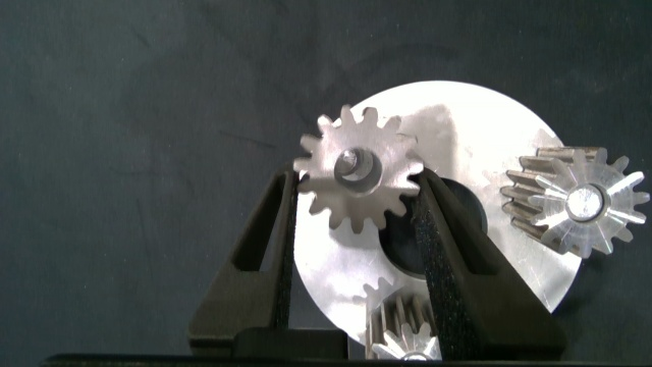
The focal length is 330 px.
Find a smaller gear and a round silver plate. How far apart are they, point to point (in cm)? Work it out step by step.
Smaller gear: at (574, 195), depth ≈ 12.6 cm
Round silver plate: at (474, 127), depth ≈ 15.2 cm
Gap across the image ≈ 4.0 cm
Depth gap = 15.2 − 12.6 = 2.6 cm
Straight-line distance = √(gap across the image² + depth gap²) = √(4.0² + 2.6²) = 4.8 cm
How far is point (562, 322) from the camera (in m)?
0.16
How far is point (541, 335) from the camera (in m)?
0.06
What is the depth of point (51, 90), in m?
0.18
